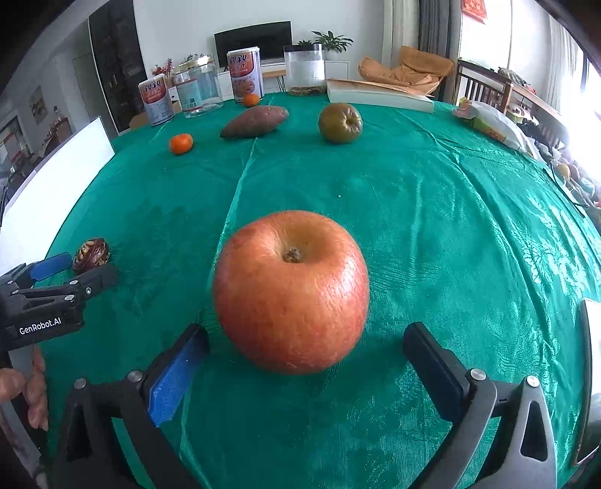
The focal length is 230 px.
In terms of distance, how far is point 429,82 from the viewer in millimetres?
1137

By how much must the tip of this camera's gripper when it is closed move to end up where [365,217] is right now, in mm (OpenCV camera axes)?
(43, -66, 33)

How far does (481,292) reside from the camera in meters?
0.12

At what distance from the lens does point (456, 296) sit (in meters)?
0.12

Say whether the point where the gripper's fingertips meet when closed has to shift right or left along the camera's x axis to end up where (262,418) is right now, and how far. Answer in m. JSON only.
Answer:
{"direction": "left", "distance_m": 0.021}

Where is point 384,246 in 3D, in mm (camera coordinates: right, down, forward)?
(52, -8, 145)

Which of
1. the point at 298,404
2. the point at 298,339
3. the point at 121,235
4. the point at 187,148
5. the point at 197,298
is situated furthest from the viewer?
the point at 187,148

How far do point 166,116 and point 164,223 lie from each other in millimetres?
398

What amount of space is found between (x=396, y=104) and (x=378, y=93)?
4.0 cm

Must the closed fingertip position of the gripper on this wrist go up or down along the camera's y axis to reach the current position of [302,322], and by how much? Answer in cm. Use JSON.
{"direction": "up", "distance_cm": 1.7}

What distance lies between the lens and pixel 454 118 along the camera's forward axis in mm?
330

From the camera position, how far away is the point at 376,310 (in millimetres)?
119

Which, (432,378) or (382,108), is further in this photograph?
(382,108)

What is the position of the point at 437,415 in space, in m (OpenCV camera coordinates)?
(0.066, 0.078, 0.081)

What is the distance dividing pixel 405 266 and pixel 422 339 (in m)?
0.06

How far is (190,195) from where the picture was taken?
0.19m

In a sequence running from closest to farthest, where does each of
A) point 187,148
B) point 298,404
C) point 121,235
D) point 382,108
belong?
point 298,404 → point 121,235 → point 187,148 → point 382,108

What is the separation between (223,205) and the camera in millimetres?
178

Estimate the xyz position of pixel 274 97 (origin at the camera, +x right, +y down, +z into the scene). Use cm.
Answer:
(-6.0, -33.2, 39.1)

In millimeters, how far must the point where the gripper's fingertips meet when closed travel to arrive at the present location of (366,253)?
56

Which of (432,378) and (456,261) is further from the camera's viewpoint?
(456,261)

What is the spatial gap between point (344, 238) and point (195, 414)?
11.1cm

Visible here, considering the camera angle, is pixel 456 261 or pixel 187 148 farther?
pixel 187 148

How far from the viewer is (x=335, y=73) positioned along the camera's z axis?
1933mm

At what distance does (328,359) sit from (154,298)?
0.12 meters

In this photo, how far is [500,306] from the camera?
11.0 centimetres

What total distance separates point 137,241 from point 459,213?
0.906 feet
